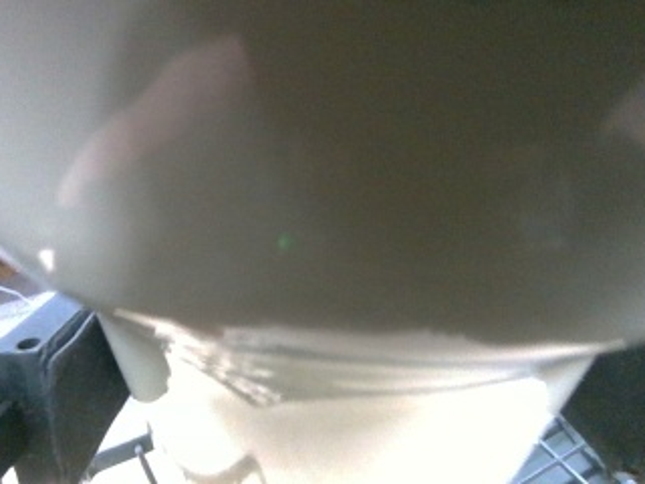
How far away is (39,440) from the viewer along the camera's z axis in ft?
0.218

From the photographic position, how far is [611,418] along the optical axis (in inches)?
3.02

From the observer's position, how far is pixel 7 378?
6.3cm

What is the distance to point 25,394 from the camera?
0.210 ft
